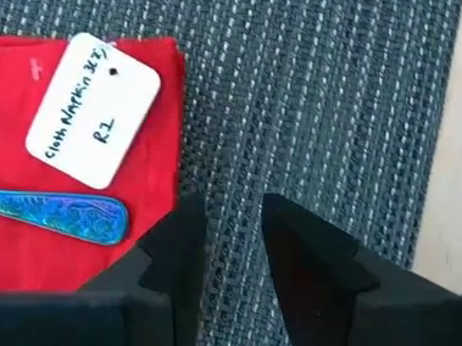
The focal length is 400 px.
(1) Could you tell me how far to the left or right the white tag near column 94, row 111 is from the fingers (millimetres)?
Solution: Just about 48 mm left.
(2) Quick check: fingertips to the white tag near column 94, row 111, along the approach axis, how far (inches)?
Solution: About 1.7 in along the axis.
